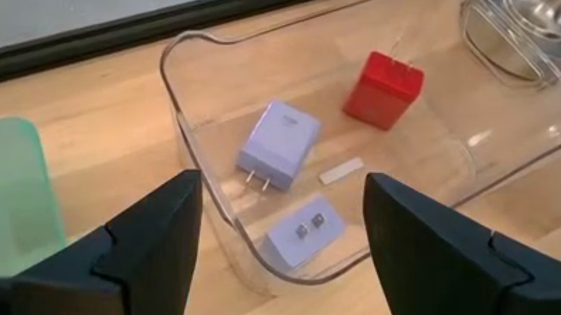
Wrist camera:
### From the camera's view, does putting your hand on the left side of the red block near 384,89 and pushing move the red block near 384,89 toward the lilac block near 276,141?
No

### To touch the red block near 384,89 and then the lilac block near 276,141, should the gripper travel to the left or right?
Left

